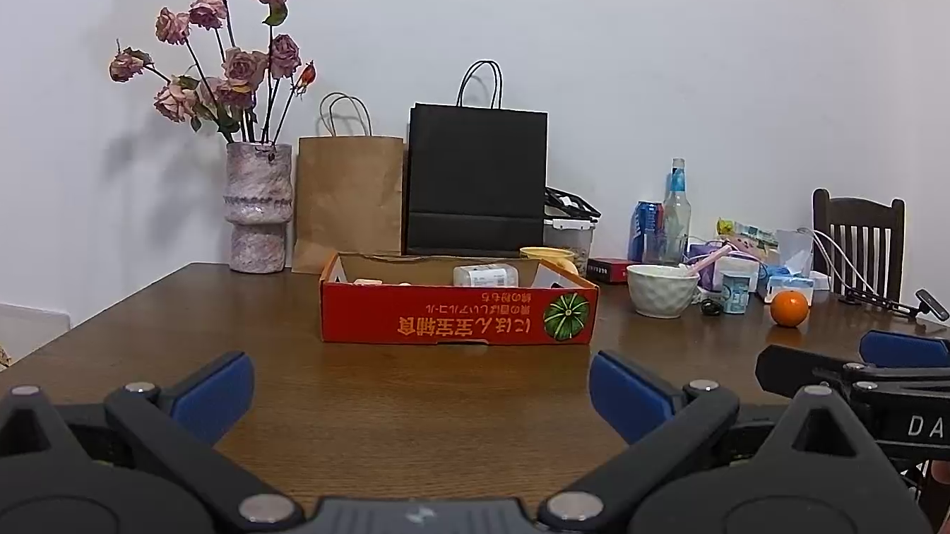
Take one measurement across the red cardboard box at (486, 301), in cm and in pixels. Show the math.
Actual span ≈ 32.2 cm
Edge pixels: (321, 297), (596, 304)
Span in the image = √((596 − 321)² + (304 − 297)²) = 275 px
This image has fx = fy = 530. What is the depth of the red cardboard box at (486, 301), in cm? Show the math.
Depth = focal length × actual span / span in the image = 530 × 32.2 / 275 = 62.1 cm
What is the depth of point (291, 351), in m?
0.544
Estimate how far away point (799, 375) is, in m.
0.157
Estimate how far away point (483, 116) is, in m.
0.953
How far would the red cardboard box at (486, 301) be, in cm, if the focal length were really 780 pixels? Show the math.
Depth = focal length × actual span / span in the image = 780 × 32.2 / 275 = 91.3 cm
